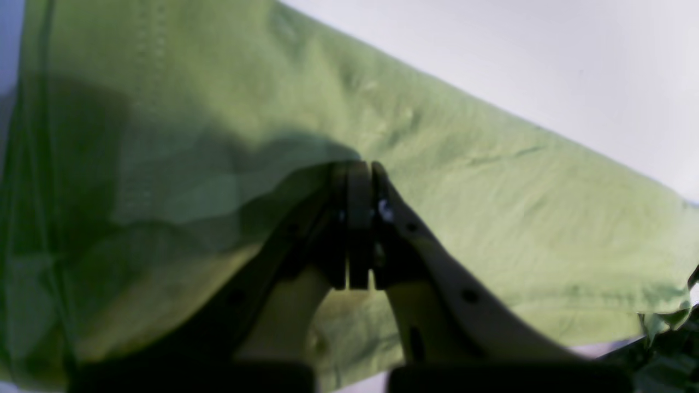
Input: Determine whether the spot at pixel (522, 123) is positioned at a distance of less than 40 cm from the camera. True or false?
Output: True.
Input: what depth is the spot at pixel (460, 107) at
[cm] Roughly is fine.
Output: Around 13 cm.
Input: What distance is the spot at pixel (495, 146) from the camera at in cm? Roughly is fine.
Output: Around 15 cm.
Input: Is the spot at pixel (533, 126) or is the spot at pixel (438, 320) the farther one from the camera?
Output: The spot at pixel (533, 126).
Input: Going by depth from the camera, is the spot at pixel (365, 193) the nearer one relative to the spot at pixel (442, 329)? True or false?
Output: False.
